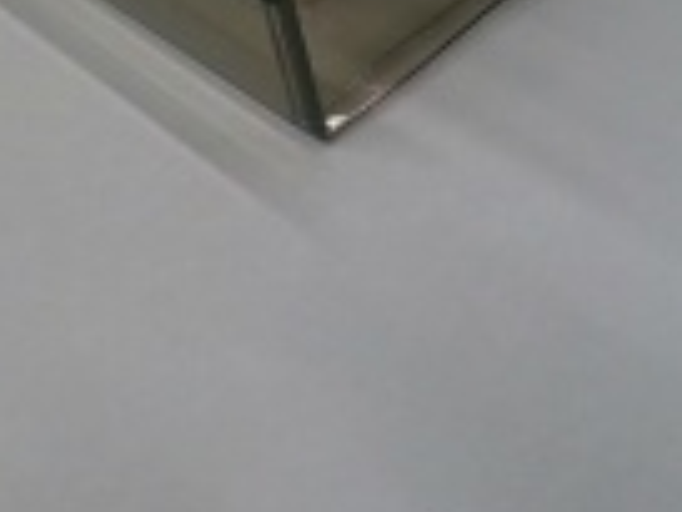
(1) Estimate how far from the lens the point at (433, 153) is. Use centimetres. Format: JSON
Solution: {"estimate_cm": 18.5}
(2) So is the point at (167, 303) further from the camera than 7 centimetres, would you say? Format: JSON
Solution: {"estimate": true}
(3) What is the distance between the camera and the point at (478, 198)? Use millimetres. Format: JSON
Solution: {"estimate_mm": 177}
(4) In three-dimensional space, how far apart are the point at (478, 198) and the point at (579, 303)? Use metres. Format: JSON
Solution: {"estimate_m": 0.026}
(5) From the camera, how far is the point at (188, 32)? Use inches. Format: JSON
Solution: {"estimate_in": 7.9}
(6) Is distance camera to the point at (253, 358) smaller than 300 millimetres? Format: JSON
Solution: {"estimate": true}
